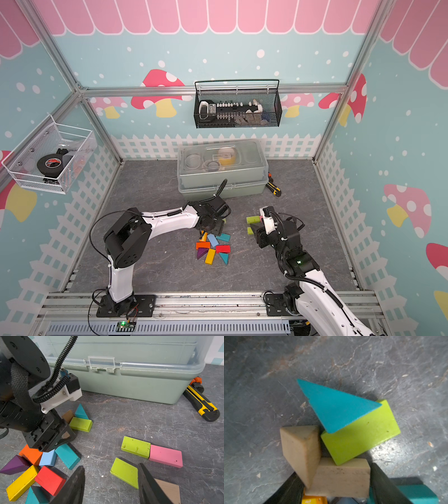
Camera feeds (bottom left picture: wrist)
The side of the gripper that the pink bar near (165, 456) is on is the right.
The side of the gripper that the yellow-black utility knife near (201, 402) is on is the right.
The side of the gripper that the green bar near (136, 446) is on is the right.
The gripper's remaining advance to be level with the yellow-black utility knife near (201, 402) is 20 cm.
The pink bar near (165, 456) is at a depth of 21 cm.
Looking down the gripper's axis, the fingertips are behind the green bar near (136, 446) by 11 cm.
